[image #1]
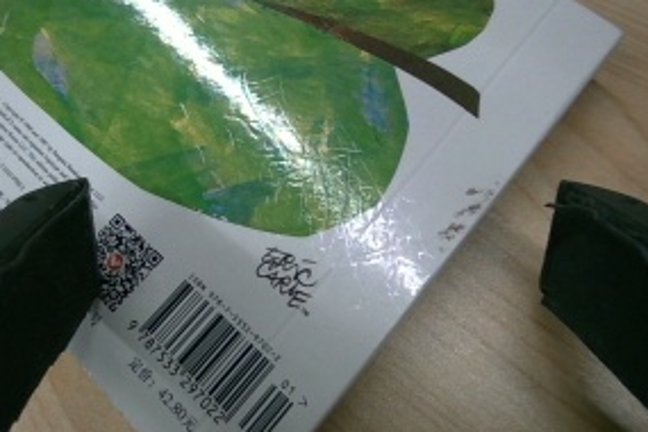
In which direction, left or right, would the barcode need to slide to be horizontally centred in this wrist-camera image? right
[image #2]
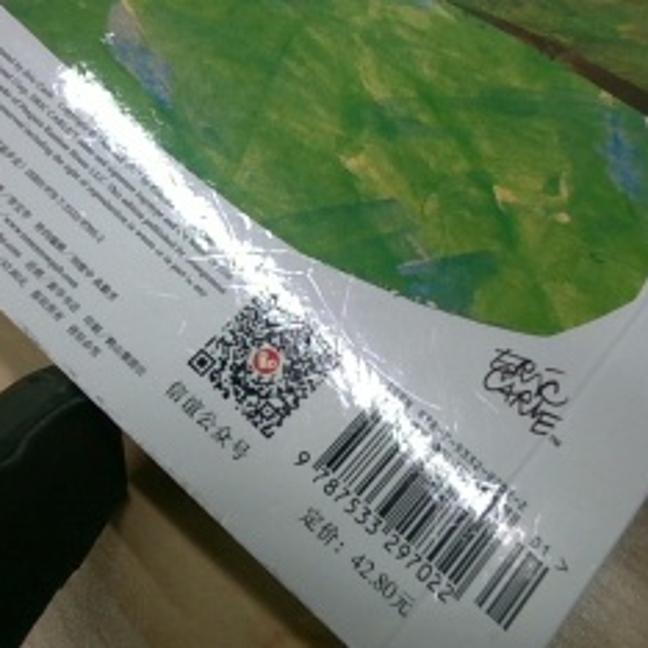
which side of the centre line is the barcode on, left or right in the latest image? right
